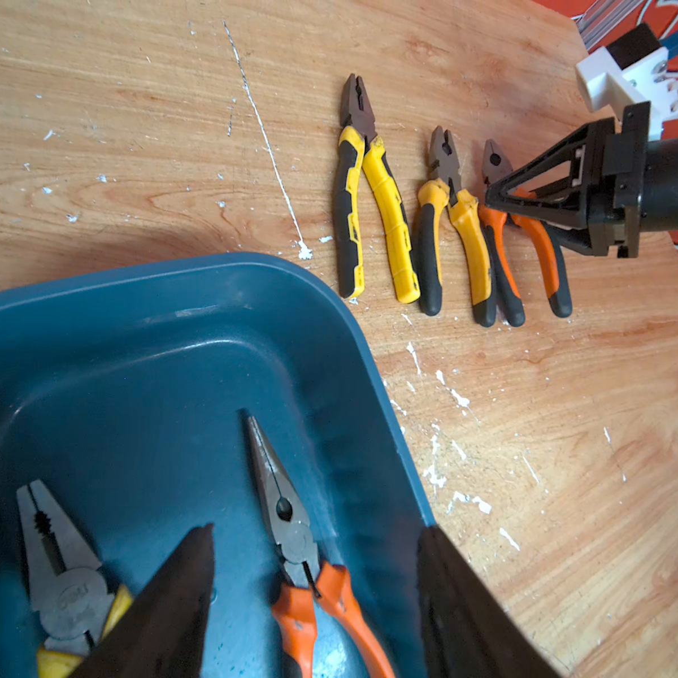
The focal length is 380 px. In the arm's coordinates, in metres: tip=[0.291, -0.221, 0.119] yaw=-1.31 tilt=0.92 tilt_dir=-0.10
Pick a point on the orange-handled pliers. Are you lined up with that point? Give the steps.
Orange-handled pliers: pixel (329, 589)
Going straight down, the gripper lands at: (220, 518)
Offset right in the picture ~ 0.048 m
Offset up in the picture ~ -0.028 m
Picture right, in the arm's axes = (cos(yaw), sin(yaw)) = (cos(-1.31), sin(-1.31)) = (0.258, -0.966)
Picture up, in the arm's axes = (-sin(yaw), cos(yaw)) = (0.966, 0.258)
Move = offset right * picture right + offset up * picture up = 0.048 * (0.258, -0.966) + (-0.028) * (0.966, 0.258) = (-0.015, -0.054) m
Target = tip + move = (0.291, -0.221) + (-0.015, -0.054) = (0.276, -0.275) m
Length of the move = sqrt((-0.015)**2 + (-0.054)**2) = 0.056 m
Lined up (within 0.02 m)? 0.056 >= 0.02, so no
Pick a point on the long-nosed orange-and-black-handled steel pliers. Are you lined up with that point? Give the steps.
Long-nosed orange-and-black-handled steel pliers: pixel (494, 161)
Going straight down, the gripper lands at: (220, 518)
Offset right in the picture ~ 0.226 m
Offset up in the picture ~ 0.274 m
Picture right, in the arm's axes = (cos(yaw), sin(yaw)) = (cos(-1.31), sin(-1.31)) = (0.258, -0.966)
Picture up, in the arm's axes = (-sin(yaw), cos(yaw)) = (0.966, 0.258)
Move = offset right * picture right + offset up * picture up = 0.226 * (0.258, -0.966) + 0.274 * (0.966, 0.258) = (0.323, -0.148) m
Target = tip + move = (0.291, -0.221) + (0.323, -0.148) = (0.614, -0.369) m
Length of the move = sqrt(0.323**2 + (-0.148)**2) = 0.355 m
Lined up (within 0.02 m)? 0.355 >= 0.02, so no
